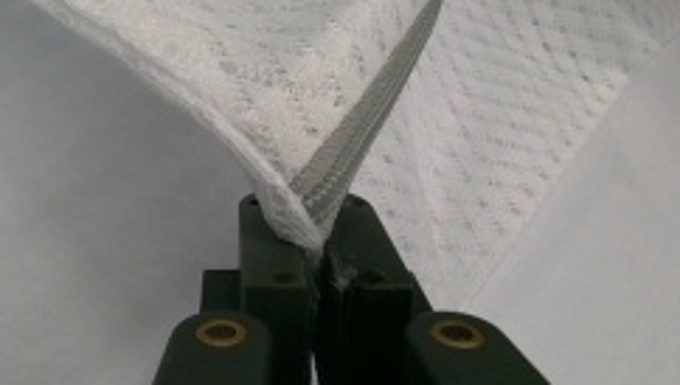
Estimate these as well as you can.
Operator: what is distance of point (237,344) to the camera
(in centimeters)
Robot: 6.9 cm
Operator: In the actual world, point (467,130) is how far from point (29,32)? (in centimeters)
Robot: 11.3 cm
Operator: Can you tell how far point (434,178) is from the camera? (in centimeters)
Robot: 16.2 cm
Operator: Between point (467,130) and point (29,32), what's closest to the camera?
Robot: point (29,32)
Operator: What's the z-distance of point (15,77) from the camera? (in centimeters)
Robot: 11.3 cm
